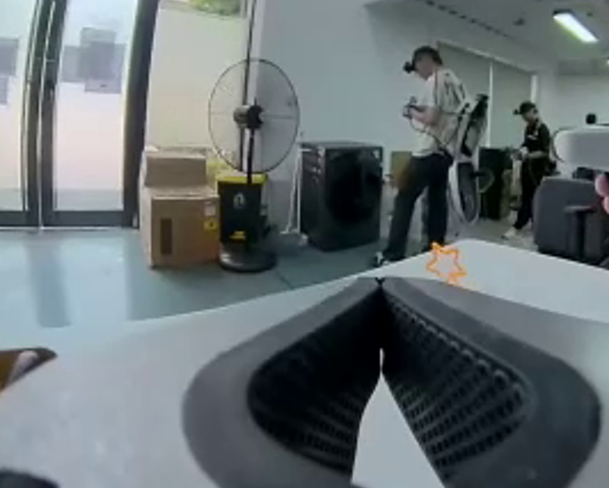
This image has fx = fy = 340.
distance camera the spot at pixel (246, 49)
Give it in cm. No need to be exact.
305

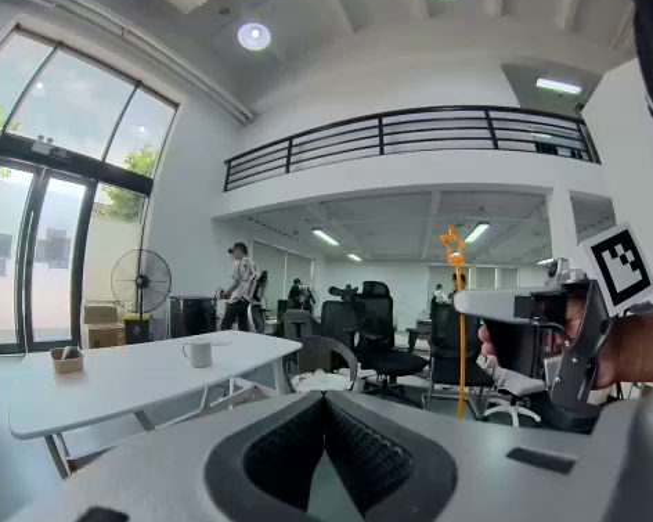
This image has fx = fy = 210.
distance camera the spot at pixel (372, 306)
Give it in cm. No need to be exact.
213

